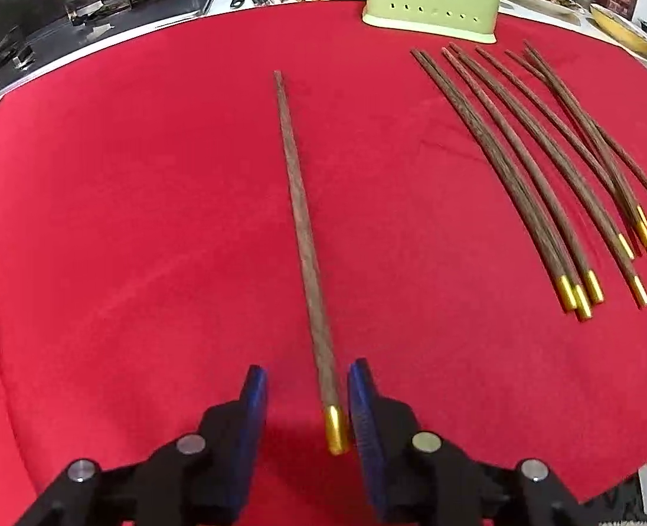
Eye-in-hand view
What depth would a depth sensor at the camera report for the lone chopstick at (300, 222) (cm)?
16.6

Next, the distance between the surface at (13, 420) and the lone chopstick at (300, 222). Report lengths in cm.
17.2

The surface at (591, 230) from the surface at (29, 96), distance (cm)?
55.8

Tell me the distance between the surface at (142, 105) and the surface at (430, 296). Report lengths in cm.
24.8

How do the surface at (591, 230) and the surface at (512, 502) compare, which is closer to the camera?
surface at (512, 502)

